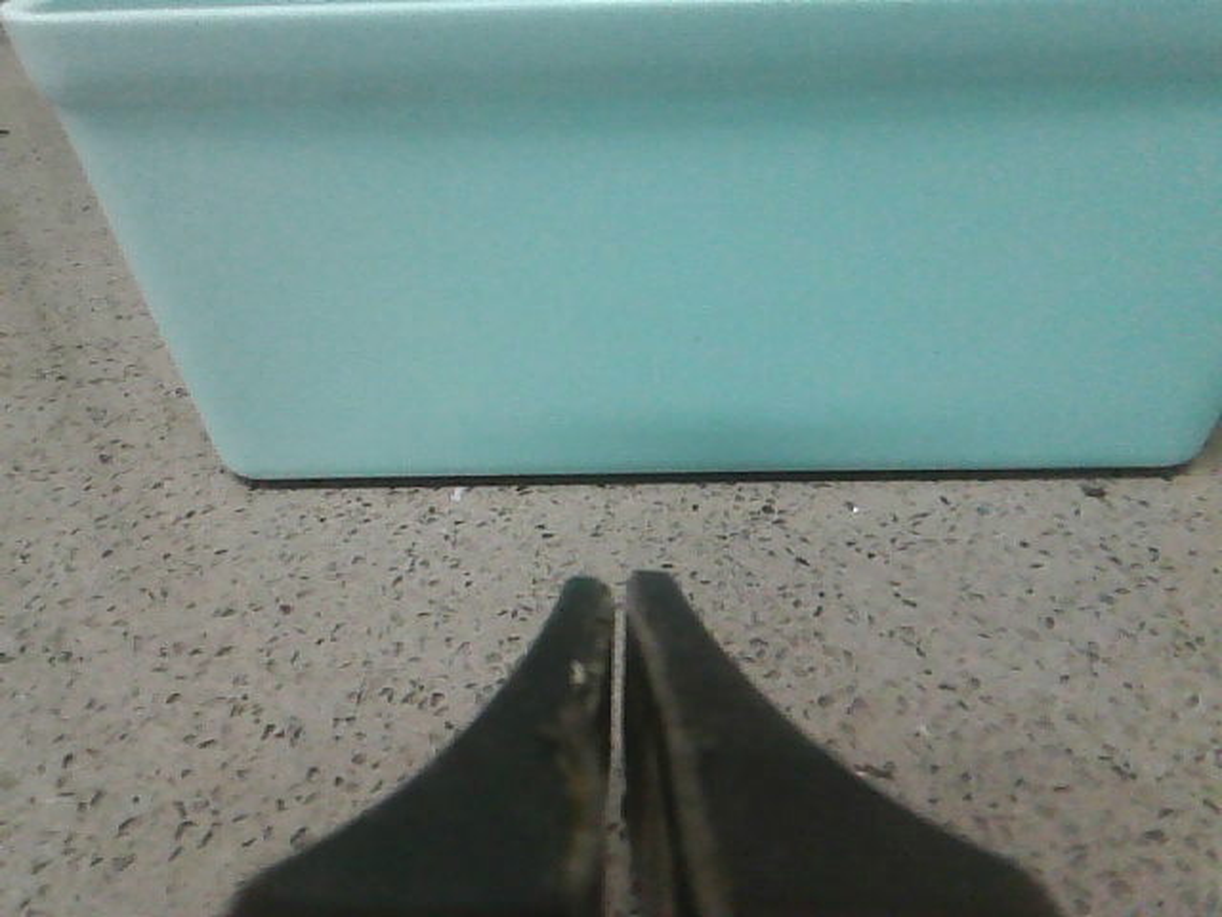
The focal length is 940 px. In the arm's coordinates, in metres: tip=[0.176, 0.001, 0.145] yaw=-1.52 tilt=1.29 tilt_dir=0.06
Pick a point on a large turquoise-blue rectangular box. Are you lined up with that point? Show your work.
Large turquoise-blue rectangular box: pixel (648, 251)
Spot straight below the gripper: (599, 872)
Gap right in the image: about 0.006 m
Gap up in the image: about 0.088 m
Image right, in the arm's axes = (cos(yaw), sin(yaw)) = (cos(-1.52), sin(-1.52)) = (0.051, -0.999)
Image up, in the arm's axes = (-sin(yaw), cos(yaw)) = (0.999, 0.051)
Move = gap right * image right + gap up * image up = 0.006 * (0.051, -0.999) + 0.088 * (0.999, 0.051) = (0.088, -0.002) m
New position = tip + move = (0.176, 0.001) + (0.088, -0.002) = (0.264, -0.001) m
Distance to move = sqrt(0.088^2 + (-0.002)^2) = 0.088 m
Lined up (within 0.02 m)? 0.088 >= 0.02, so no
